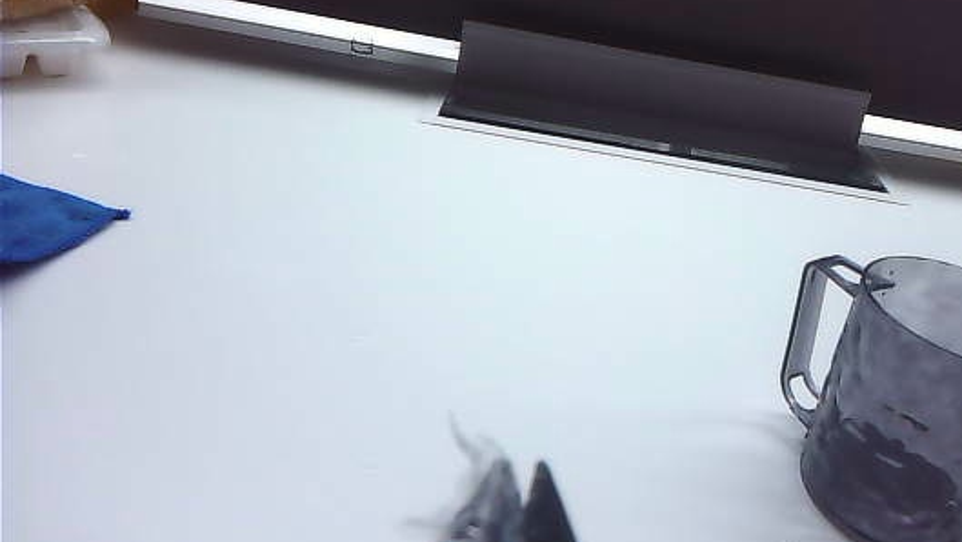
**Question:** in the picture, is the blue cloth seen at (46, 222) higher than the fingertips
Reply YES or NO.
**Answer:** YES

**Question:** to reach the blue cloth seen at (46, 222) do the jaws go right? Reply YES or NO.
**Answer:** NO

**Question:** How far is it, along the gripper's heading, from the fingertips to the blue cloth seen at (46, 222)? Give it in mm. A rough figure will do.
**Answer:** 288 mm

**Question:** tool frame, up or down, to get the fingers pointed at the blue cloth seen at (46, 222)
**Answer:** down

